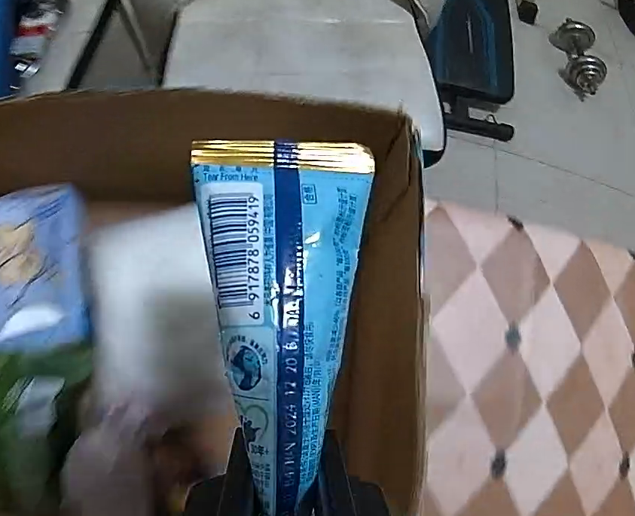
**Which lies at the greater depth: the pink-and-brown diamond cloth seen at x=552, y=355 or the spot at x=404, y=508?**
pink-and-brown diamond cloth seen at x=552, y=355

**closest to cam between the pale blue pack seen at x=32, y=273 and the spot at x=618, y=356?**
pale blue pack seen at x=32, y=273

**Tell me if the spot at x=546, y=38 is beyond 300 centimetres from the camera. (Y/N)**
N.

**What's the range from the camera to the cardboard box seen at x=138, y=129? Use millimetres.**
188

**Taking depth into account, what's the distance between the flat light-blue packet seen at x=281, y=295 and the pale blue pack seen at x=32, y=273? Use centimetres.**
18.5

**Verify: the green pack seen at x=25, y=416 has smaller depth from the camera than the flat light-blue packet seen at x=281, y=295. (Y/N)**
N.

